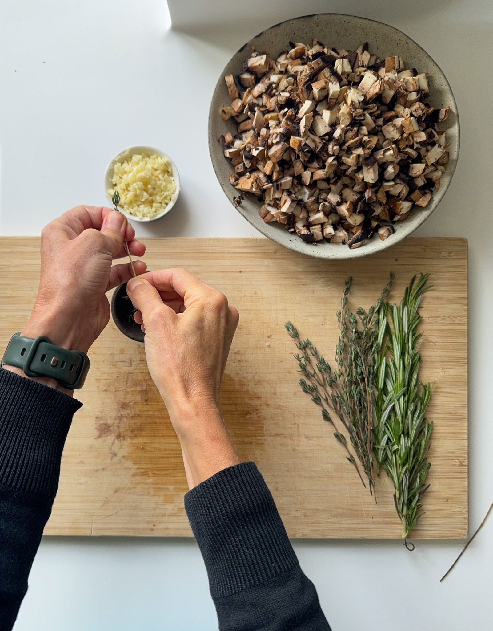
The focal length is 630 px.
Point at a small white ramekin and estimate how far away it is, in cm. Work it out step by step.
Position in the image: (126, 156)
Edges: (118, 153), (169, 211)
Span in pixels = √((169 − 118)² + (211 − 153)²) = 77 px
Physical span ≈ 6.9 cm
Distance = focal length × physical span ÷ span in pixels = 630 × 6.9 ÷ 77 = 56.5 cm
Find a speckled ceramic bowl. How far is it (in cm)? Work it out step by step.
Position in the image: (345, 40)
Edges: (286, 246), (369, 21)
Span in pixels = √((369 − 286)² + (246 − 21)²) = 240 px
Physical span ≈ 21.0 cm
Distance = focal length × physical span ÷ span in pixels = 630 × 21.0 ÷ 240 = 55.1 cm
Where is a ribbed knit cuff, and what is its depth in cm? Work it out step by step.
Position in the image: (238, 531)
Edges: (222, 471), (253, 586)
Span in pixels = √((253 − 222)² + (586 − 471)²) = 119 px
Physical span ≈ 8.2 cm
Distance = focal length × physical span ÷ span in pixels = 630 × 8.2 ÷ 119 = 43.4 cm
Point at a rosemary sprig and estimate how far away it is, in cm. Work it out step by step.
Position in the image: (405, 408)
Edges: (405, 543), (414, 278)
Span in pixels = √((414 − 405)² + (543 − 278)²) = 265 px
Physical span ≈ 24.0 cm
Distance = focal length × physical span ÷ span in pixels = 630 × 24.0 ÷ 265 = 57.1 cm
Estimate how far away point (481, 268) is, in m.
0.598
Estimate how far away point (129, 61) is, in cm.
60.3
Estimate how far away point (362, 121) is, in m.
0.522
